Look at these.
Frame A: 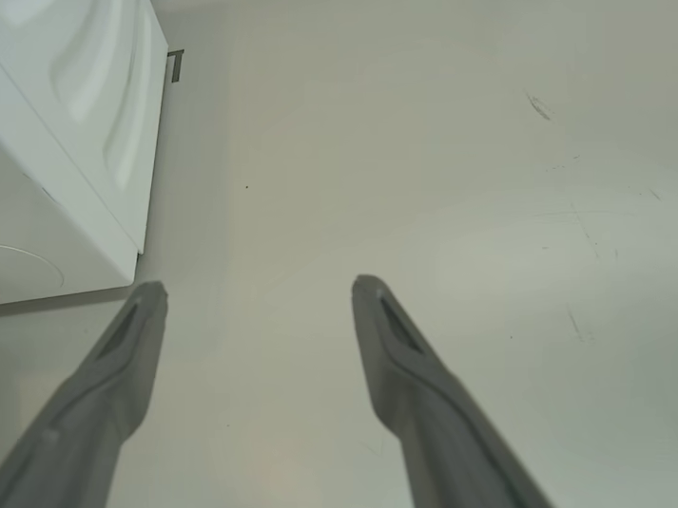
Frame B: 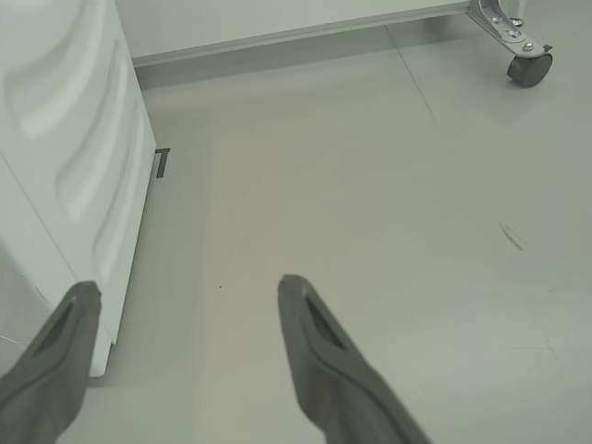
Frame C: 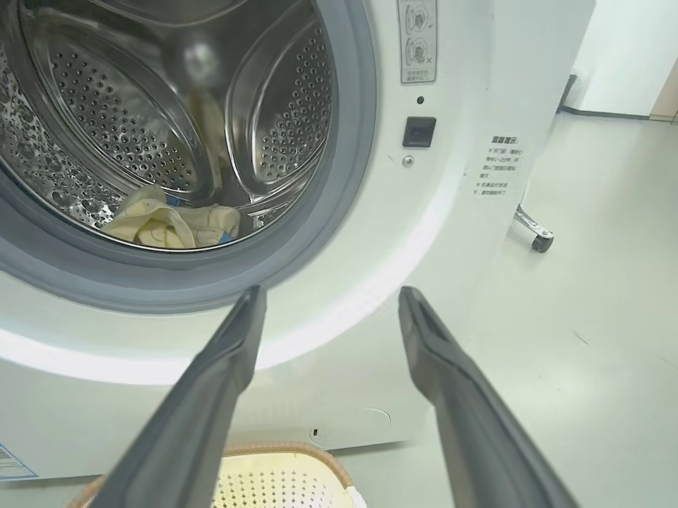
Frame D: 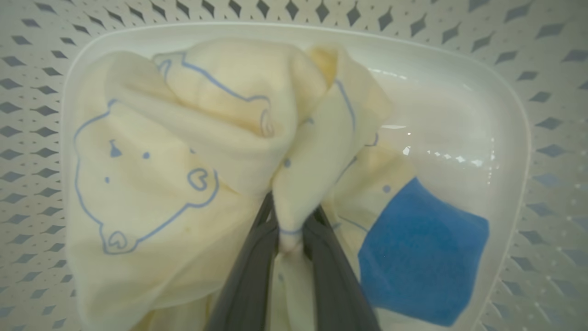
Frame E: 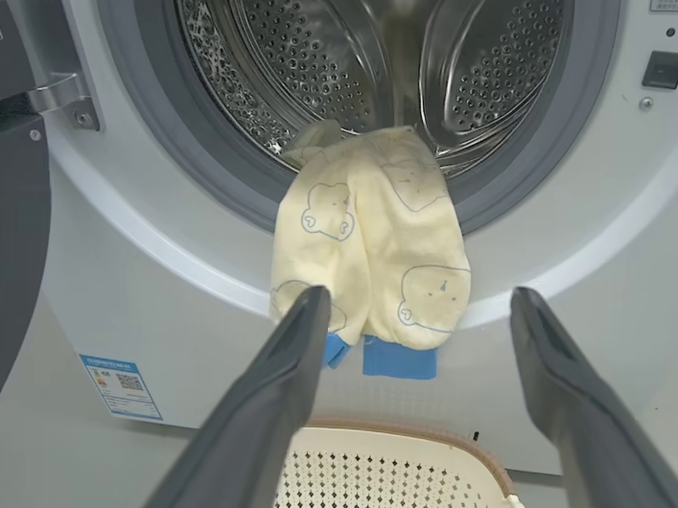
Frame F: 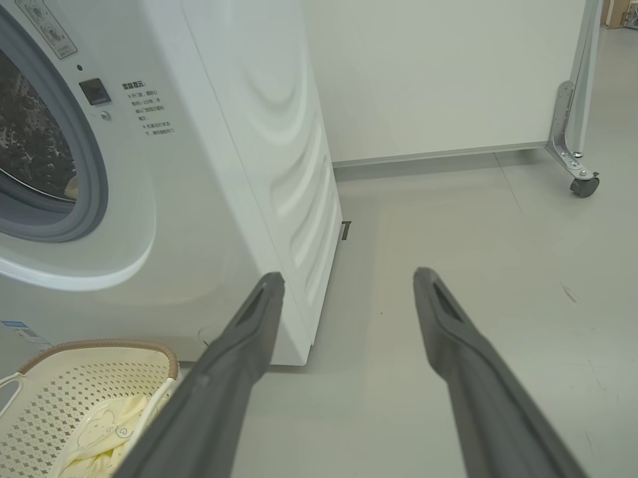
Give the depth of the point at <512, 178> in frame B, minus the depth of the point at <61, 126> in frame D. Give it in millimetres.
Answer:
482 mm
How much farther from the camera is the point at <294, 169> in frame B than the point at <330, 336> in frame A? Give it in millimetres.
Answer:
243 mm
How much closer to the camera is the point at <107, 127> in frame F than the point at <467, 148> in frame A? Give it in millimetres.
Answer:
204 mm
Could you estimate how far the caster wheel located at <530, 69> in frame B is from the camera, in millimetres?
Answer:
Approx. 767 mm
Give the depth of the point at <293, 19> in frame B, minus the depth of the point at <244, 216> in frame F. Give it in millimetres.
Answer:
438 mm
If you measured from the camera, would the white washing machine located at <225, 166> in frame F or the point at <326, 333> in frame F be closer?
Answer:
The white washing machine located at <225, 166> in frame F
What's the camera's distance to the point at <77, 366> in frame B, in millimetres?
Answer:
Approx. 81 mm
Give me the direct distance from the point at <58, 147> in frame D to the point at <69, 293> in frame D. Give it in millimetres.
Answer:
Approx. 110 mm
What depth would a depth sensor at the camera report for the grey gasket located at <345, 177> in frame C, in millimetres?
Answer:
Approx. 261 mm
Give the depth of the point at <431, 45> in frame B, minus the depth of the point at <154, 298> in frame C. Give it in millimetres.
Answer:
594 mm
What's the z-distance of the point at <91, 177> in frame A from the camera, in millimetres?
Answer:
Approx. 386 mm
